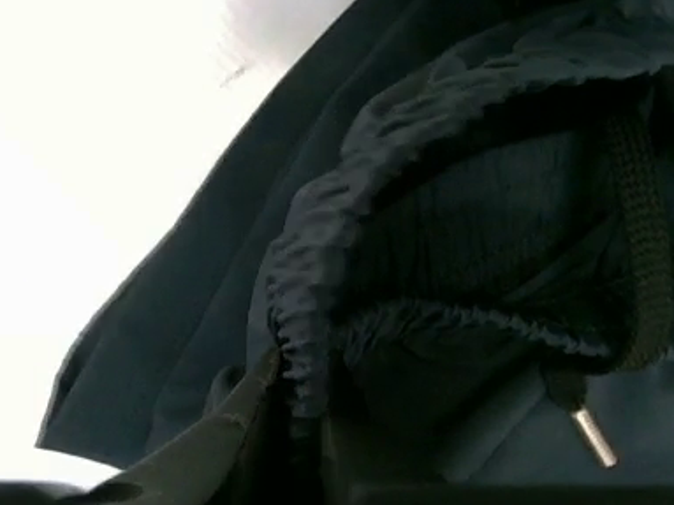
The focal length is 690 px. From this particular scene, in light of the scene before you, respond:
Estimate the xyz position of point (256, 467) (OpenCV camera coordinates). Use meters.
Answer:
(-0.010, 0.026, 0.084)

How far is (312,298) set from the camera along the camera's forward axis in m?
0.122

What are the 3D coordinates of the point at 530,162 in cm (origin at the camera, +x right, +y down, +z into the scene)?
(4.8, -2.2, 17.2)

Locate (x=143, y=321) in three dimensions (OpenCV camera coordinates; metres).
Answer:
(-0.059, 0.021, 0.210)

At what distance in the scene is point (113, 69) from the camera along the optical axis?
21.4 centimetres

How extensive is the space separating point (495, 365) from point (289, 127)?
8.9 centimetres

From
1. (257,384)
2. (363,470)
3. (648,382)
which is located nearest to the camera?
(363,470)

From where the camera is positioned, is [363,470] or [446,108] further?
[446,108]

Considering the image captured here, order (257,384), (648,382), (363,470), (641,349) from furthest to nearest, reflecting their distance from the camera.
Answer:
(648,382), (641,349), (257,384), (363,470)

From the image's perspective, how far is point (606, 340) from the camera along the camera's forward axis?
6.82 inches

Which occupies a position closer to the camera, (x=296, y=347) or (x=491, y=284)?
(x=296, y=347)

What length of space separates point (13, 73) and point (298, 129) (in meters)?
0.091

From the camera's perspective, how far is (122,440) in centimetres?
21.3

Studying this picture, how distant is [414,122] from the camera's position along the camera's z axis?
13.4 centimetres

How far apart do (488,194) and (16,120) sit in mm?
146

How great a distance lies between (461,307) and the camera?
0.561ft

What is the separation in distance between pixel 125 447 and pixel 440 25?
158 mm

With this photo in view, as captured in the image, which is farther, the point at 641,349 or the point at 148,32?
the point at 148,32

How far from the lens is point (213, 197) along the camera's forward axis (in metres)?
0.206

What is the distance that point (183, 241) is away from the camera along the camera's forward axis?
20.8 cm

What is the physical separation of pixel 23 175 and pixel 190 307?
6.9cm

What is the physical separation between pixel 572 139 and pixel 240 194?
0.306ft

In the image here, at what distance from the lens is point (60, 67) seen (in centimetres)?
21.3
